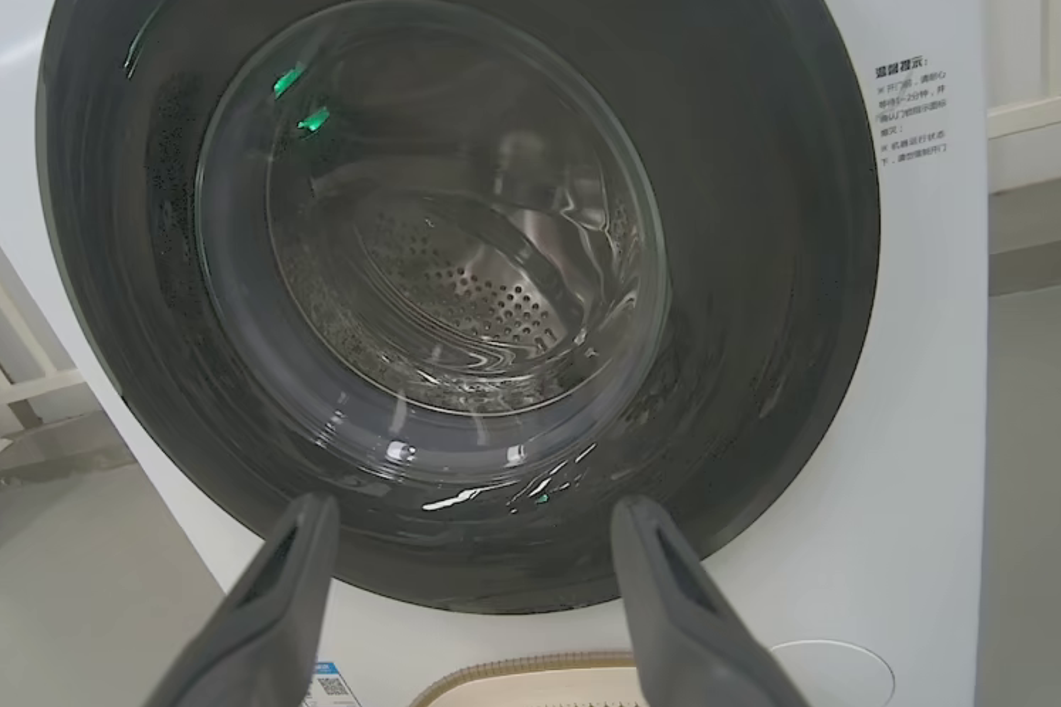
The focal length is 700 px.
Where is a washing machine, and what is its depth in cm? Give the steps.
Position in the image: (470, 176)
Endpoints: (44, 311), (985, 311)
Size in pixels = 985 − 44 = 941 px
Physical size ≈ 58.4 cm
Depth = focal length × physical size ÷ size in pixels = 700 × 58.4 ÷ 941 = 43.4 cm
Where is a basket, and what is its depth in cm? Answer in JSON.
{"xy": [558, 702], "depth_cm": 55.6}
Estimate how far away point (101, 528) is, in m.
1.42
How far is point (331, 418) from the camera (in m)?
0.51
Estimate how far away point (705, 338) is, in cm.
36.8
